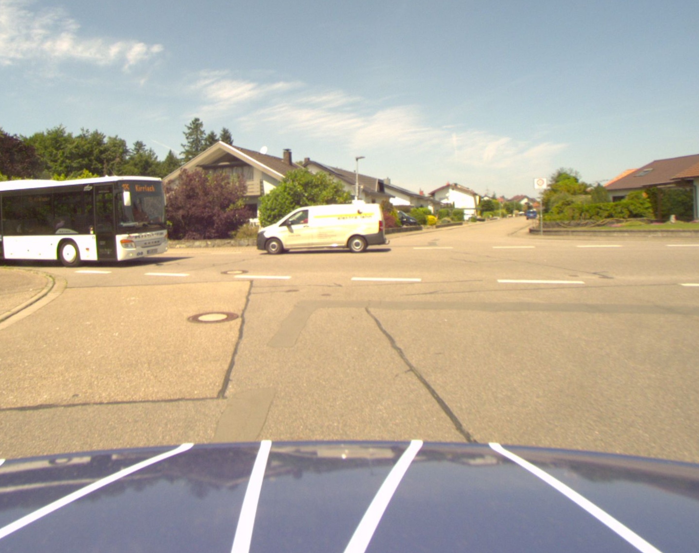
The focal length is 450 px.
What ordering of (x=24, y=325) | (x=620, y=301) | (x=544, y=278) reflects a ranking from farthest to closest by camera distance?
(x=544, y=278) > (x=620, y=301) > (x=24, y=325)

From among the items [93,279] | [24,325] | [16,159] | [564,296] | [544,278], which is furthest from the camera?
[16,159]

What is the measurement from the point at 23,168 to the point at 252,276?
49687 mm

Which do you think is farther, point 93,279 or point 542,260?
point 542,260

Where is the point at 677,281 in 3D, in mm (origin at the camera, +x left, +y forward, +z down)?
(-6492, 10709, -2)

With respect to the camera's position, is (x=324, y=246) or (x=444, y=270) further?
(x=324, y=246)

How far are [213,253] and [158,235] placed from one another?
5709mm

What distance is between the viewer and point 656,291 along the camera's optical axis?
9708mm

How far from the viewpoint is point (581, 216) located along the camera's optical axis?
137ft

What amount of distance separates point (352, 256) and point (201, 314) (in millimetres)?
9449

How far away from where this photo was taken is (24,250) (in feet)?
47.3

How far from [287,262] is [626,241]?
16.0 metres

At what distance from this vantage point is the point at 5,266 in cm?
1616

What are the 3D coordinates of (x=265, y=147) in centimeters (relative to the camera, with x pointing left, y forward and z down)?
(810, 3985, -1204)

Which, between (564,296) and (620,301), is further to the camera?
(564,296)

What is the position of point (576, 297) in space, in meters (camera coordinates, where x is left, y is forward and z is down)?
(-3.88, 9.00, 0.29)

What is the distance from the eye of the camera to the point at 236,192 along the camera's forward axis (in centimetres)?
2534

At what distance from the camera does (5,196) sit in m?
14.3

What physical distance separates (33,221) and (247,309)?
15.4 metres

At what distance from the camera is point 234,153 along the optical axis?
32.2m

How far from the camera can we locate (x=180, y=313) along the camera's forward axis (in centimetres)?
761

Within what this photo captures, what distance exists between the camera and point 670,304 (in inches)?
333

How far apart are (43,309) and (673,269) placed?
14.3m
